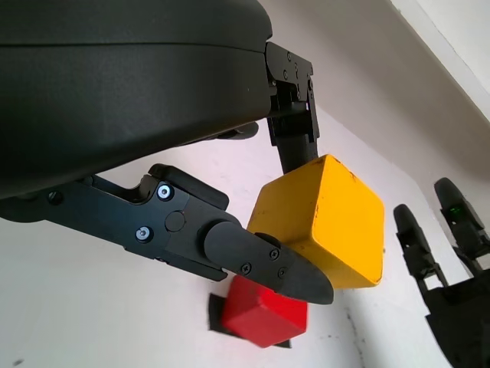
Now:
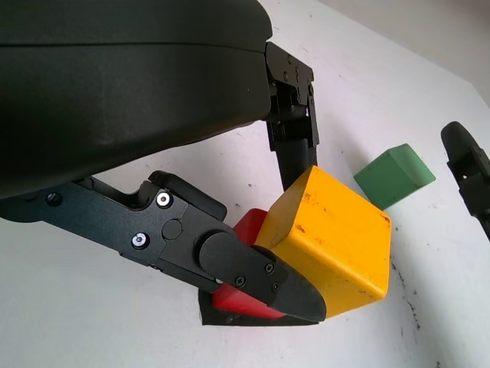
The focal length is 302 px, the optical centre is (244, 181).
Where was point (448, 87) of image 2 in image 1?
[396, 182]
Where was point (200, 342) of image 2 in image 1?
[207, 343]
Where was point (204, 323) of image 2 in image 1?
[210, 328]
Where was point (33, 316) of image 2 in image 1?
[95, 298]
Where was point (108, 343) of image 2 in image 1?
[144, 330]
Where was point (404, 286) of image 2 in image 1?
[355, 334]
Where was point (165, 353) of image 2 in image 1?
[183, 347]
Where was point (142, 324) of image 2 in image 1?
[168, 321]
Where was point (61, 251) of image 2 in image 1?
[117, 253]
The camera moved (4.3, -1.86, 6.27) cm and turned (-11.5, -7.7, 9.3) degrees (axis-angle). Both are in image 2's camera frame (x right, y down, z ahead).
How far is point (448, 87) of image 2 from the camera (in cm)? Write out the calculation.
Same point in image 1: (396, 182)
Lens distortion: small
With the camera's turn undone = (396, 182) rotated by (11.5, 7.7, -9.3) degrees = (449, 87)
Disparity in x = 449 - 448 = 1 px, too small to triangulate
Estimated depth ≈ 64.8 cm
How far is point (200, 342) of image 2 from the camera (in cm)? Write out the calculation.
Same point in image 1: (207, 343)
Lens distortion: small
With the camera's turn undone = (207, 343) rotated by (11.5, 7.7, -9.3) degrees = (269, 272)
Disparity in y = 272 - 342 = -70 px
Pixels from centre = 272 - 181 = 91 px
Depth = (focal length · move down - pixels from centre · move ahead) / disparity = (302 · (-1.86) - 91 · 6.27) / (-70) = (-561.72 - 570.57) / (-70) = -1132.29 / (-70) = 16.2 cm
